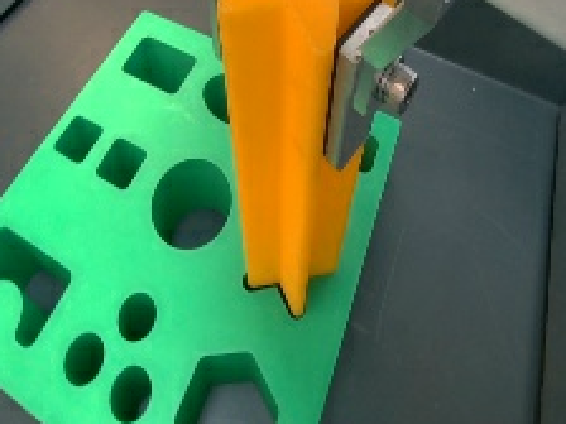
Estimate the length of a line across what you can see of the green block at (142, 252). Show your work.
Actual span ≈ 23.2 cm
Edge pixels: (5, 192), (340, 340)
Apparent span = √((340 - 5)² + (340 - 192)²) = 366 px
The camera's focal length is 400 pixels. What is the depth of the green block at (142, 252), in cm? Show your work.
Depth = focal length × actual span / apparent span = 400 × 23.2 / 366 = 25.4 cm
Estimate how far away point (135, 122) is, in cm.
29.2
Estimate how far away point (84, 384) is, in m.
0.234
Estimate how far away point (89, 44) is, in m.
0.404
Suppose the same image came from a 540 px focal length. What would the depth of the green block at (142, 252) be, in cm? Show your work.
Depth = focal length × actual span / apparent span = 540 × 23.2 / 366 = 34.2 cm
